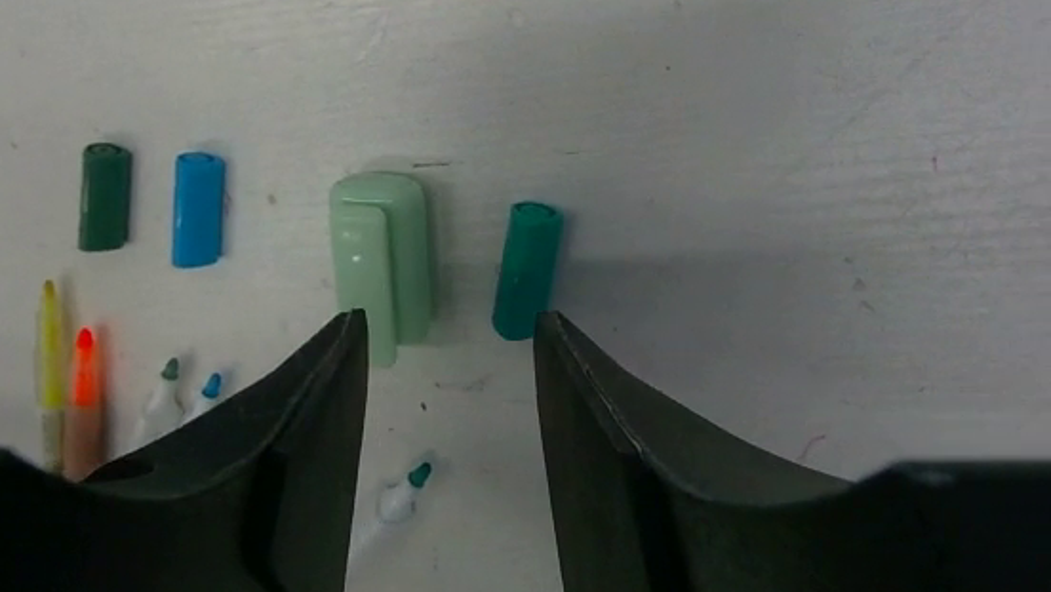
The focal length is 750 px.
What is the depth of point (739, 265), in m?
0.160
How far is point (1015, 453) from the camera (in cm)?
15.0
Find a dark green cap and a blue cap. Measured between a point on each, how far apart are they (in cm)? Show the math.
Dark green cap: at (105, 160), depth ~ 20.8 cm
Blue cap: at (198, 170), depth ~ 19.8 cm
Gap across the image ~ 3.0 cm
Depth gap = 20.8 - 19.8 = 1.0 cm
Distance = sqrt(gap across the image**2 + depth gap**2) = sqrt(3.0**2 + 1.0**2) = 3.2 cm
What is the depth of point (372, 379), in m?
0.203
